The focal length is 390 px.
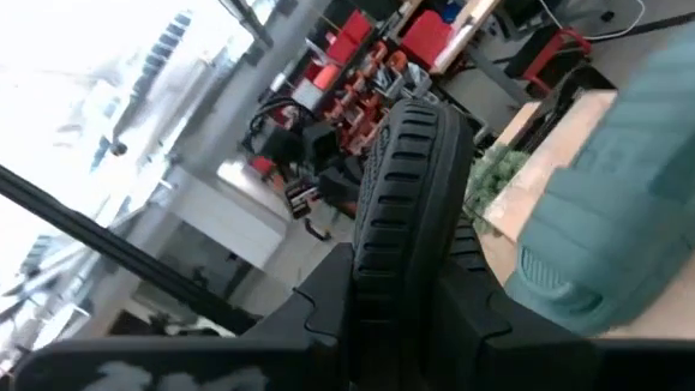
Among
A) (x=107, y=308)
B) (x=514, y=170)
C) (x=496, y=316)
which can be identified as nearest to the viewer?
(x=496, y=316)

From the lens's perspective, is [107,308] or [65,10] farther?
[107,308]

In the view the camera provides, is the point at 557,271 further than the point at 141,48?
No

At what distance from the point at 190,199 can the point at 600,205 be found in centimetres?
552.2

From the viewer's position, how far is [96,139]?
4.073 meters

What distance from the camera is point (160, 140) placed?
4845mm

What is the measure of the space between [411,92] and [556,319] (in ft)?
6.875

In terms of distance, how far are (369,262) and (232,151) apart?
526.0cm

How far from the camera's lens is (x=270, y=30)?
4723 mm

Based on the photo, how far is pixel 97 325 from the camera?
14.530 feet

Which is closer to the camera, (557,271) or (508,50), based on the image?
(557,271)

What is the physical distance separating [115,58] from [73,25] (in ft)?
2.608

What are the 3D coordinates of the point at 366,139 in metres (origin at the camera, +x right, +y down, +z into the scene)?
(0.118, -0.345, 2.380)

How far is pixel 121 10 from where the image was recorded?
3.407 m

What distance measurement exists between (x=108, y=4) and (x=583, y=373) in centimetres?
412.1

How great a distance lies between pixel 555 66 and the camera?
2504 mm

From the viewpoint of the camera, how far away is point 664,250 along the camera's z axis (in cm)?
25.4

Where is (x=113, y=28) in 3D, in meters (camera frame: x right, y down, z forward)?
(-2.157, -1.543, 3.469)

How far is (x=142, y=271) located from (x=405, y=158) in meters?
0.769

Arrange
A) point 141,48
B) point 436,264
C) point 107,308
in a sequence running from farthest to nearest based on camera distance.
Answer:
1. point 107,308
2. point 141,48
3. point 436,264

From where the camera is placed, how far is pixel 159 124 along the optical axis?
15.634 ft

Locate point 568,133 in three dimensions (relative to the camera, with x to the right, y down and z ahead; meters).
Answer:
(0.257, -0.072, 0.448)

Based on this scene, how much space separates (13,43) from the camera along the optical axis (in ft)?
8.600
